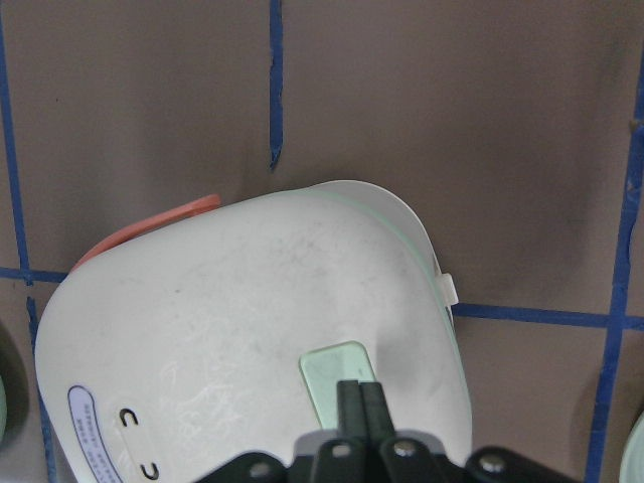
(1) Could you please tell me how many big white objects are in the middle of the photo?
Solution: There is one big white object.
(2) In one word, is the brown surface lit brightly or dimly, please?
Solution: Dimly
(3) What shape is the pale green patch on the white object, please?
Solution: A rectangle with rounded corners
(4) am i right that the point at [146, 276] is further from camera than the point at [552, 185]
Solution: No
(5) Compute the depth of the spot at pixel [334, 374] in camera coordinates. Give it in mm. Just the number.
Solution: 171
